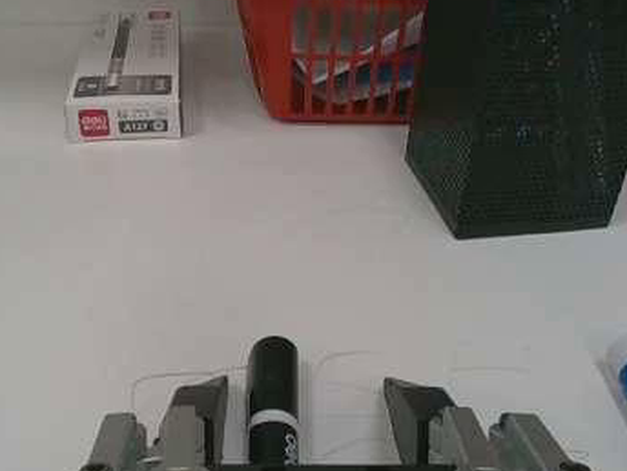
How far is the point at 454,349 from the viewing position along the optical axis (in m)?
0.252

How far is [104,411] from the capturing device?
0.219 m

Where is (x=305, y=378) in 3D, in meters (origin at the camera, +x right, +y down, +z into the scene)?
(-0.003, 0.047, 0.236)

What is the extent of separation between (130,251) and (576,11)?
7.51 inches

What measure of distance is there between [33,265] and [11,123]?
0.133 metres

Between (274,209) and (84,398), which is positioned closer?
(84,398)

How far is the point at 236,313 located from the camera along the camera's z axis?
0.856 feet

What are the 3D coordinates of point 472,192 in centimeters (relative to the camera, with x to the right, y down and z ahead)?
(6.4, -1.7, 29.4)

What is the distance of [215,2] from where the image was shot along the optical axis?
50.5 centimetres

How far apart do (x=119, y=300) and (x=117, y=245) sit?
3.6 cm

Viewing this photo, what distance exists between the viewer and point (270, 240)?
299mm

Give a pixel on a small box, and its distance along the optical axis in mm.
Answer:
[126,79], 372 mm

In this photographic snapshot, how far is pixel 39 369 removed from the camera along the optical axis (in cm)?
23.3

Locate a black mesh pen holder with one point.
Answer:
(549,79)

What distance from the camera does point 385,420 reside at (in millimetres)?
223

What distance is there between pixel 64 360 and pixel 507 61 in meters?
0.189

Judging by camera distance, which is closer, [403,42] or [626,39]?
[626,39]

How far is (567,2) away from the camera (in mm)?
254

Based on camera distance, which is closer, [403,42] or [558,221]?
[558,221]

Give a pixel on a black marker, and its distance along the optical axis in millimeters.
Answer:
(270, 398), 209 millimeters
